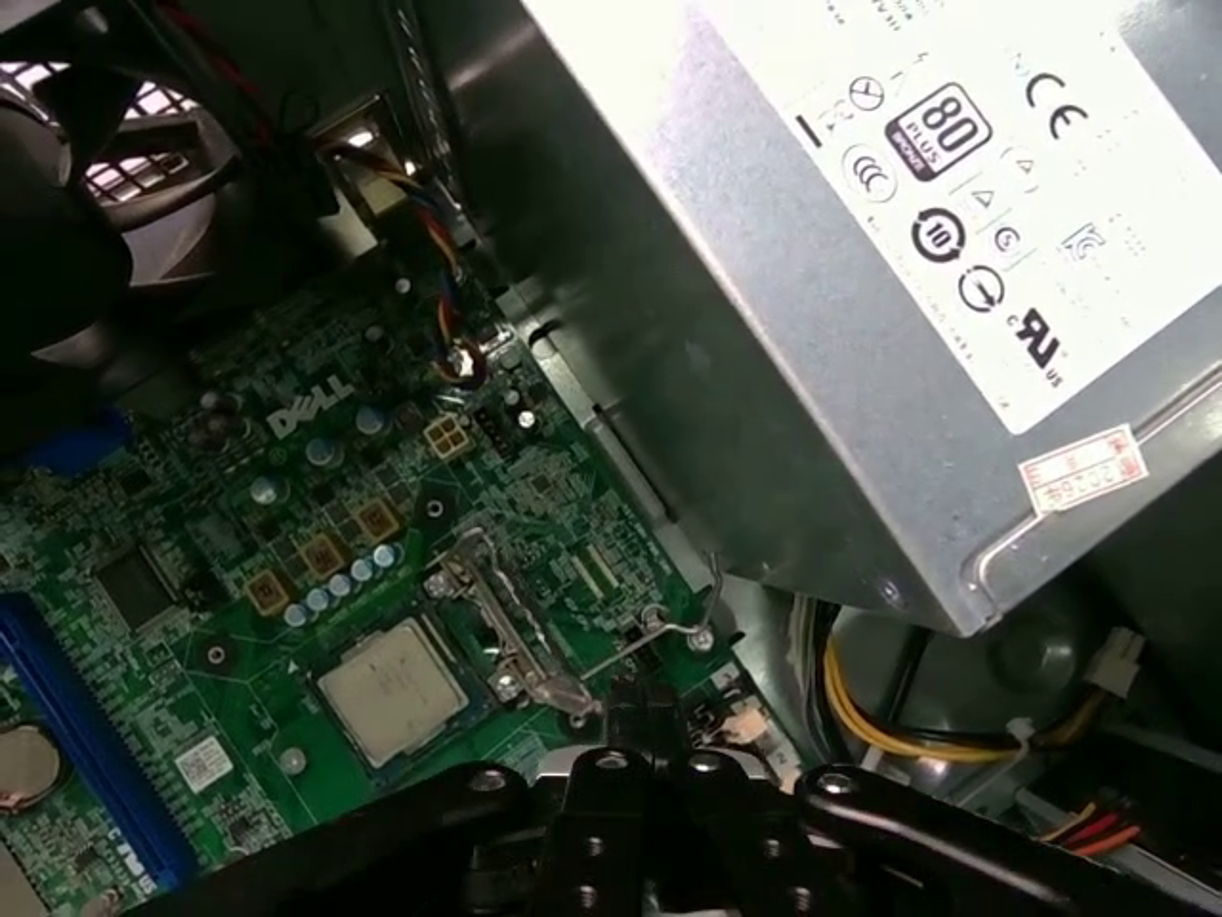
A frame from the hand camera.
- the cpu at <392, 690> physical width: 3.4 cm
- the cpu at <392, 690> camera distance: 21.4 cm
